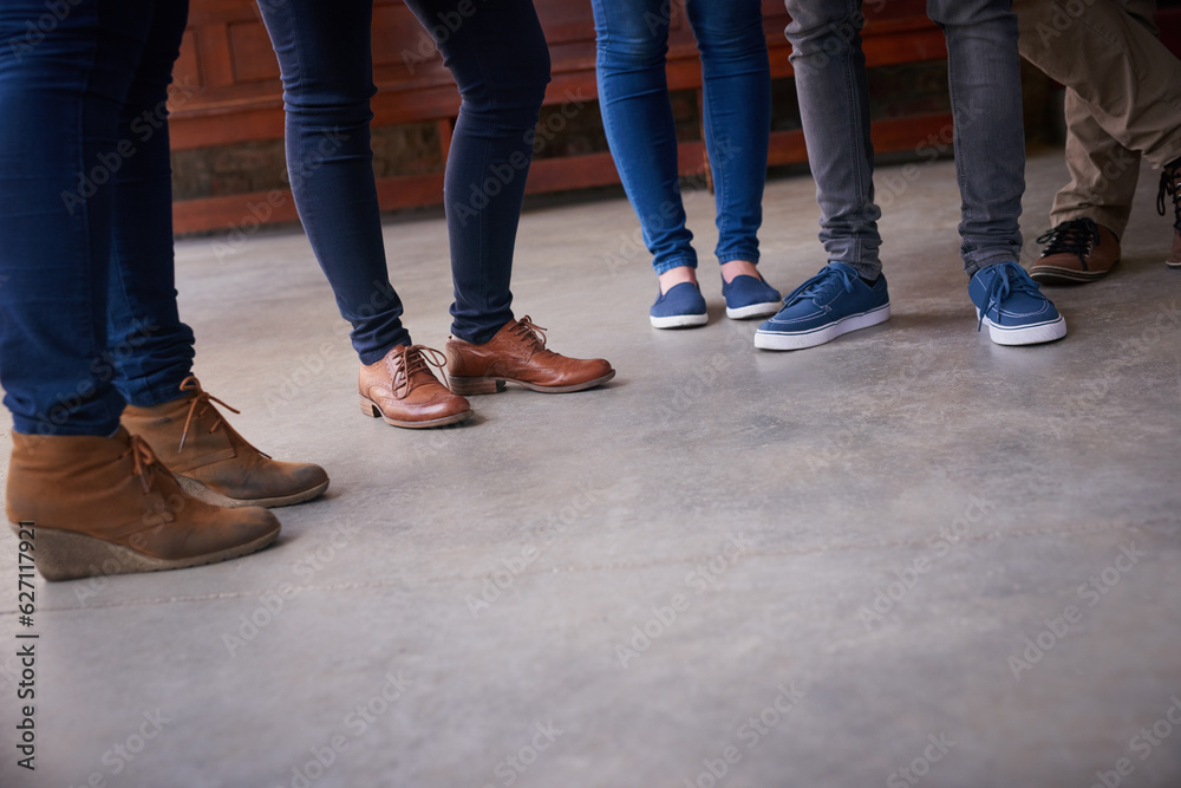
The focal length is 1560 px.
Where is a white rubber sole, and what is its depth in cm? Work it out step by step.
Position in the image: (821, 332)
Endpoints: (755, 346), (888, 314)
Size in pixels = sqrt((888 - 755)^2 + (346 - 314)^2) = 137 px
True size: about 18.8 cm
Depth = focal length * true size / size in pixels = 1560 * 18.8 / 137 = 214.1 cm
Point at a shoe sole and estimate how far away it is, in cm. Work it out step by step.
Position in the image: (125, 559)
Endpoints: (38, 557), (276, 538)
Size in pixels = sqrt((276 - 38)^2 + (557 - 538)^2) = 239 px
True size: about 23.9 cm
Depth = focal length * true size / size in pixels = 1560 * 23.9 / 239 = 156.0 cm
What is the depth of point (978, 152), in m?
2.10
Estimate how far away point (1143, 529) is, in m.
1.45
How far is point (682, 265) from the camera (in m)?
2.42
